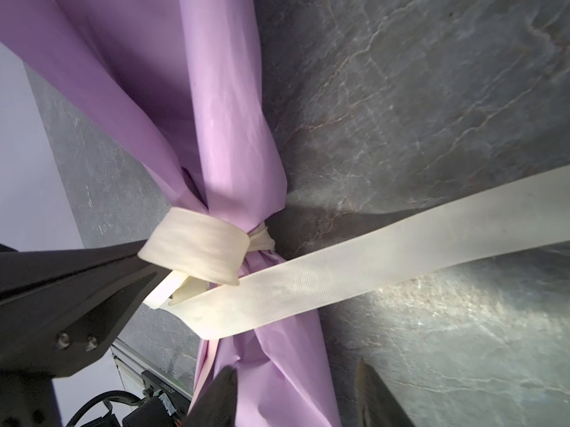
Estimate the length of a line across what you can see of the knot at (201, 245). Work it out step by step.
True size ~ 3.2 cm
Edges: (192, 211), (212, 283)
Size in pixels = sqrt((212 - 192)**2 + (283 - 211)**2) = 75 px
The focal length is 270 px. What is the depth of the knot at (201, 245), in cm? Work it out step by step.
Depth = focal length * true size / size in pixels = 270 * 3.2 / 75 = 11.5 cm
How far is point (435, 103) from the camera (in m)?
0.111
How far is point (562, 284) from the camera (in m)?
0.100
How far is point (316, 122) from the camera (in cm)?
14.7
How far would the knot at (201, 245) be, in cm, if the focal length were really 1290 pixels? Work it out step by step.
Depth = focal length * true size / size in pixels = 1290 * 3.2 / 75 = 55.0 cm
